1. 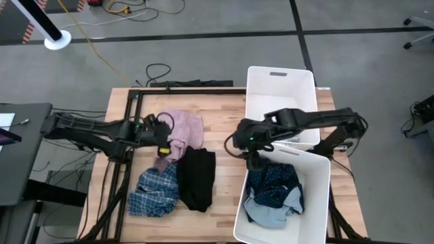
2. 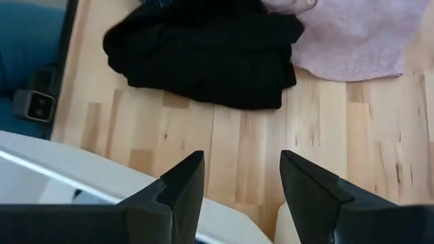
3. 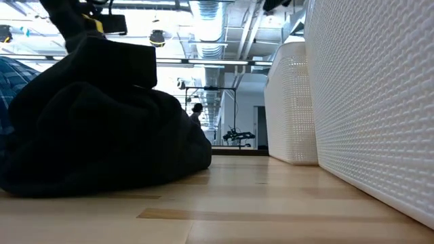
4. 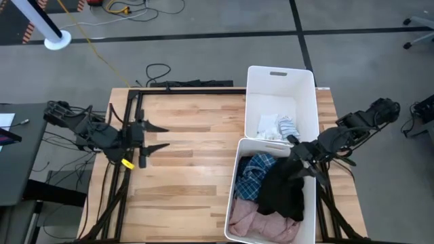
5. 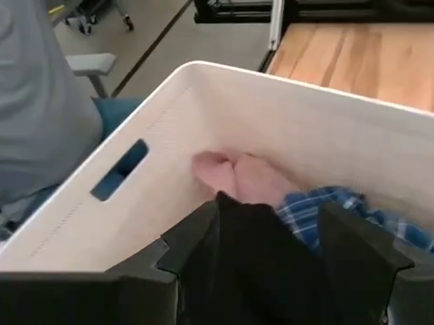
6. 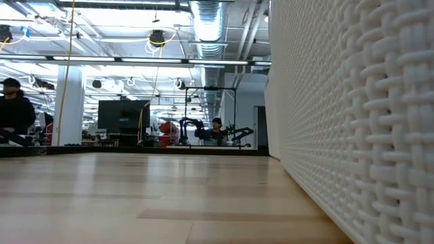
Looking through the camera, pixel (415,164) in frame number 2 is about thirty-five centimetres away.
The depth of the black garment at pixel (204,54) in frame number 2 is thirty-one centimetres.
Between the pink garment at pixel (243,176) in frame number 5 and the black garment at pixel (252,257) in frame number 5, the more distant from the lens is the pink garment.
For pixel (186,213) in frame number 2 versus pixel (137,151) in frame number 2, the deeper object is pixel (137,151) in frame number 2.
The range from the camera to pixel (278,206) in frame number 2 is thirty-four centimetres.
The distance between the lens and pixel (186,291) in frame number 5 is six centimetres.
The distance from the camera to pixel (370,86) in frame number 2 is thirty-seven centimetres.
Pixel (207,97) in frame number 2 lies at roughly thirty-five centimetres from the camera.
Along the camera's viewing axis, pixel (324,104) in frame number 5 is twenty-seven centimetres out.
